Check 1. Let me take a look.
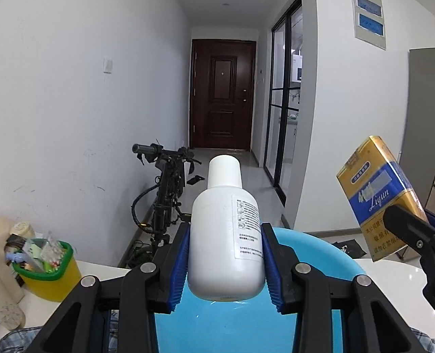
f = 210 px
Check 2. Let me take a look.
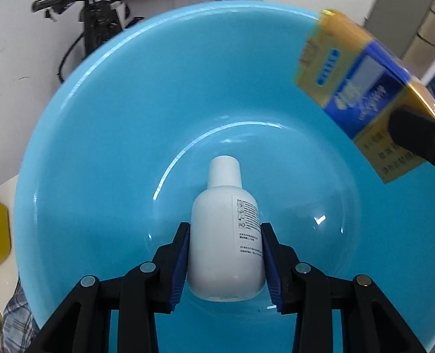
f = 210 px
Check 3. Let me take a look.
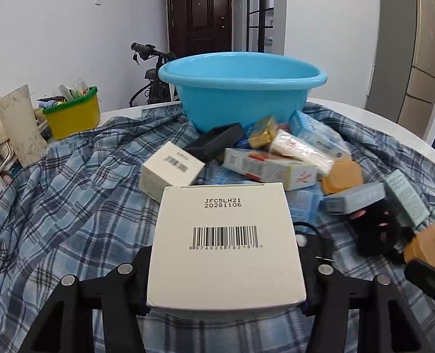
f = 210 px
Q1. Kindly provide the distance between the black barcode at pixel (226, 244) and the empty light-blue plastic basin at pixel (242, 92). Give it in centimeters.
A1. 22.0 centimetres

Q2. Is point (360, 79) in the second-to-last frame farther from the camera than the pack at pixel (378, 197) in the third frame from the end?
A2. no

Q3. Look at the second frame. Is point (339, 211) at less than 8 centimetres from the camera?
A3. no

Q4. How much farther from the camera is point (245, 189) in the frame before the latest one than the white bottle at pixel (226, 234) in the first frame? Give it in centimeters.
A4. 10.1 centimetres

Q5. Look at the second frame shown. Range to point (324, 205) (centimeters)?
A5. 18.7 centimetres

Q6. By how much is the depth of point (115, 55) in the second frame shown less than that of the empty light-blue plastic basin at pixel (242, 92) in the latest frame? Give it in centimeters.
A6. 13.5 centimetres

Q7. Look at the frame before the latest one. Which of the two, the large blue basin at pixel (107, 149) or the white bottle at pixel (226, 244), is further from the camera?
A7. the large blue basin

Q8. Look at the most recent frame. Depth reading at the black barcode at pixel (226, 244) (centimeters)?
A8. 7.8 centimetres

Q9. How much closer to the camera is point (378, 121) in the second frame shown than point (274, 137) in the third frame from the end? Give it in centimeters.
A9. 259.3 centimetres

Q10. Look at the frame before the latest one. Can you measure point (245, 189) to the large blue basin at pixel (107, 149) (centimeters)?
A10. 12.5 centimetres

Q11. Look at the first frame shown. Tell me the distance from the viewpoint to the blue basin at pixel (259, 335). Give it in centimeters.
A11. 25.2 centimetres

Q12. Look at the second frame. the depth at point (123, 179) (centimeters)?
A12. 14.8 centimetres

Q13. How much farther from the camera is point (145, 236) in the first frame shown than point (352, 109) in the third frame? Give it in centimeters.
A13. 107.8 centimetres

